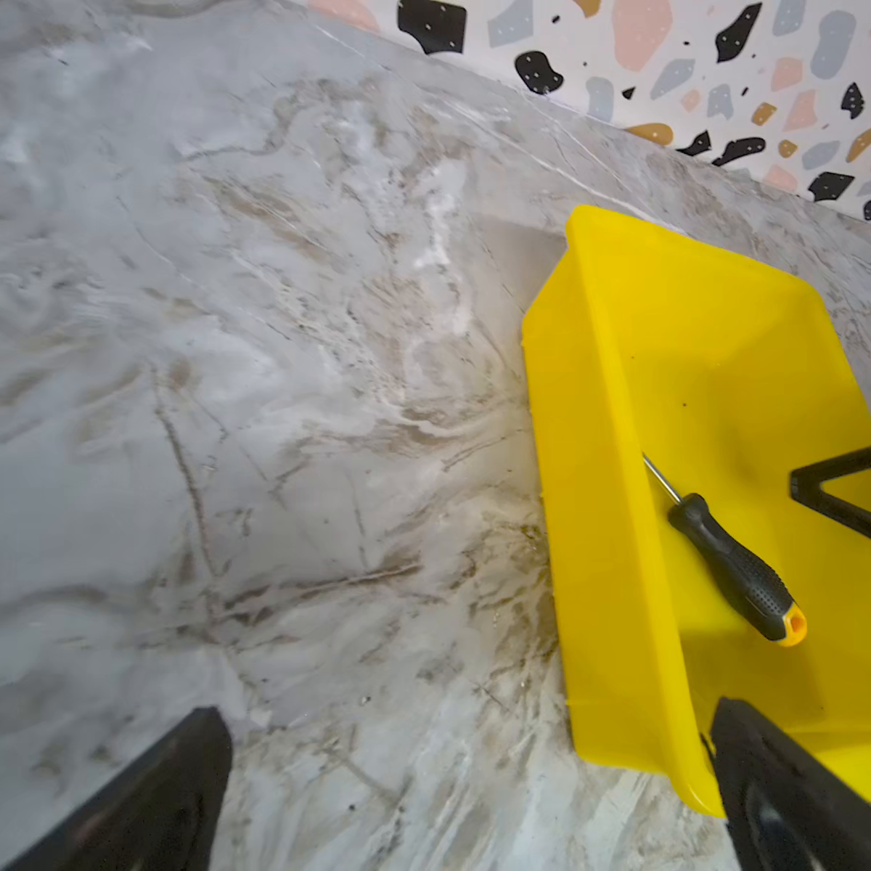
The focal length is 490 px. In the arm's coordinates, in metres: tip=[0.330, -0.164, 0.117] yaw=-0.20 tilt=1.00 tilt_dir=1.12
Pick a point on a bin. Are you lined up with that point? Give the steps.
Bin: at (687, 361)
Spot straight below the gripper: (363, 743)
Gap right in the picture ≈ 0.199 m
Gap up in the picture ≈ 0.213 m
Picture right, in the arm's axes = (cos(yaw), sin(yaw)) = (cos(-0.20), sin(-0.20)) = (0.980, -0.199)
Picture up, in the arm's axes = (-sin(yaw), cos(yaw)) = (0.199, 0.980)
Move = gap right × picture right + gap up × picture up = 0.199 × (0.980, -0.199) + 0.213 × (0.199, 0.980) = (0.237, 0.169) m
Goal = tip + move = (0.330, -0.164) + (0.237, 0.169) = (0.567, 0.005) m
Length of the move = √(0.237² + 0.169²) = 0.291 m
Lined up (within 0.02 m)? 0.291 ≥ 0.02, so no
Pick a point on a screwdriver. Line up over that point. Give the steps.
Screwdriver: at (750, 585)
Spot straight below the gripper: (363, 743)
Gap right in the picture ≈ 0.189 m
Gap up in the picture ≈ 0.065 m
Picture right, in the arm's axes = (cos(yaw), sin(yaw)) = (cos(-0.20), sin(-0.20)) = (0.980, -0.199)
Picture up, in the arm's axes = (-sin(yaw), cos(yaw)) = (0.199, 0.980)
Move = gap right × picture right + gap up × picture up = 0.189 × (0.980, -0.199) + 0.065 × (0.199, 0.980) = (0.198, 0.026) m
Goal = tip + move = (0.330, -0.164) + (0.198, 0.026) = (0.528, -0.138) m
Length of the move = √(0.198² + 0.026²) = 0.200 m
Lined up before the move (within 0.02 m)? 0.200 ≥ 0.02, so no
